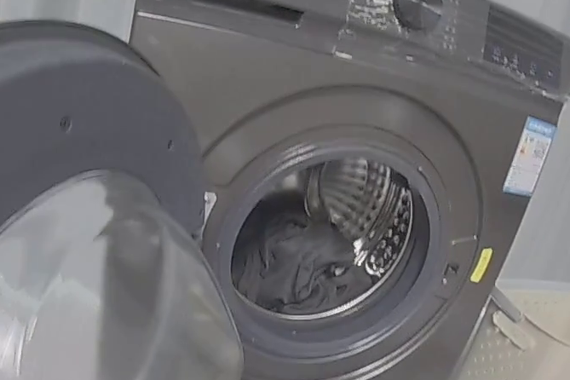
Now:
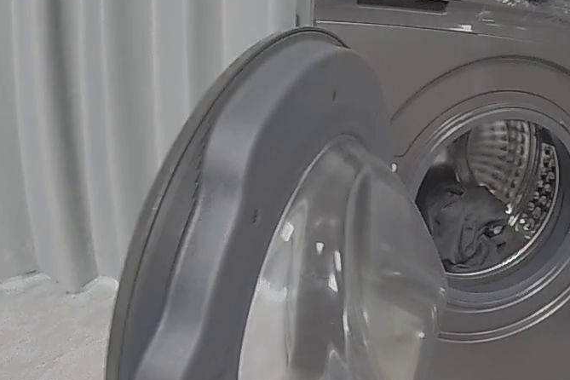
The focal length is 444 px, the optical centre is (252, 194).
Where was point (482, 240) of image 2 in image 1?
[320, 281]
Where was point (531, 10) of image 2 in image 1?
[403, 37]
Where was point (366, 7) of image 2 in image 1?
[201, 3]
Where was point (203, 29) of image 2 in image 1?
[53, 4]
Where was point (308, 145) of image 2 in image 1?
[6, 190]
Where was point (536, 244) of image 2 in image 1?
[378, 293]
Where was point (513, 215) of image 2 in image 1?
[361, 255]
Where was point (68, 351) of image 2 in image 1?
out of view
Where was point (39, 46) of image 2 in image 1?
out of view
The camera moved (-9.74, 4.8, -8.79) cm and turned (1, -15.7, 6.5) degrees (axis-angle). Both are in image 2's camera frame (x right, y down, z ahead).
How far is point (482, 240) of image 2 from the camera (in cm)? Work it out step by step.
In image 1: (320, 281)
Lens distortion: too large to triangulate
Estimated depth ≈ 73.7 cm
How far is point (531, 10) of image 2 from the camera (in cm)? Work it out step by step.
In image 1: (403, 37)
Lens distortion: too large to triangulate
Estimated depth ≈ 50.1 cm
